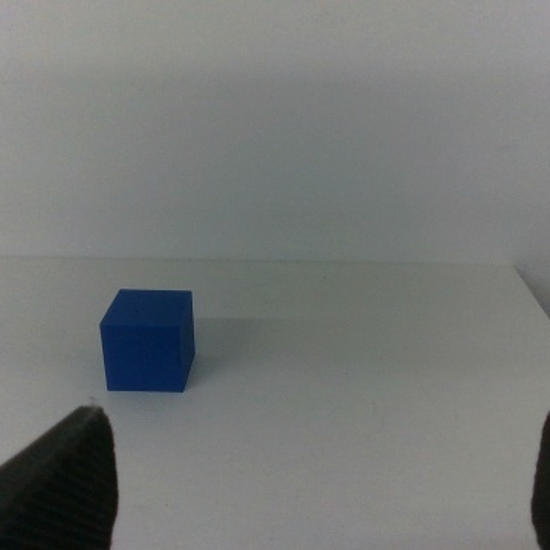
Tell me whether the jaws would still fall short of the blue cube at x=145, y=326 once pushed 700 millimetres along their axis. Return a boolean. False
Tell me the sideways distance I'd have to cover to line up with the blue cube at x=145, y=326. Left by 97 millimetres.
